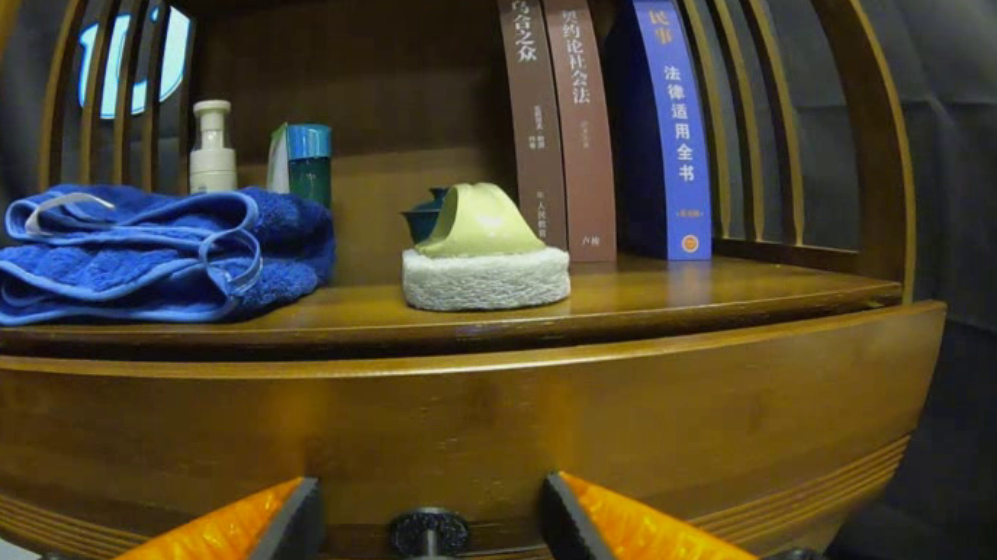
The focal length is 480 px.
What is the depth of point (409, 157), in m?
0.488
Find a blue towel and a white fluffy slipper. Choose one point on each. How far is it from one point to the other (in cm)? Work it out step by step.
Blue towel: at (134, 256), depth: about 18.1 cm
White fluffy slipper: at (482, 282), depth: about 18.3 cm
Offset across the image: about 15.2 cm
Depth offset = 18.3 - 18.1 = 0.2 cm
Distance = sqrt(offset across the image^2 + depth offset^2) = sqrt(15.2^2 + 0.2^2) = 15.2 cm
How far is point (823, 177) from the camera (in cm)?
58.4
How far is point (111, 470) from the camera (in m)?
0.136
